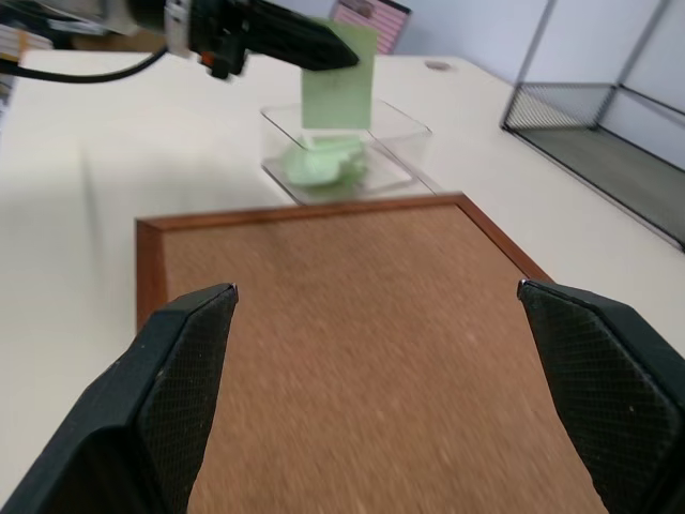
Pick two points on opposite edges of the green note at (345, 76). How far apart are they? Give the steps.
Physical size ~ 4.8 cm
Edge pixels: (303, 73), (373, 79)
Apparent size = sqrt((373 - 303)**2 + (79 - 73)**2) = 70 px
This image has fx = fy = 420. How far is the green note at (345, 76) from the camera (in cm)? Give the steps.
Depth = focal length * physical size / apparent size = 420 * 4.8 / 70 = 28.8 cm
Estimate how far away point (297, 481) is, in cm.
18.6
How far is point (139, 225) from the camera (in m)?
0.300
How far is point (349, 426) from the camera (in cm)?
20.9
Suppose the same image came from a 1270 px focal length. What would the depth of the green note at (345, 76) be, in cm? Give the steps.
Depth = focal length * physical size / apparent size = 1270 * 4.8 / 70 = 87.1 cm
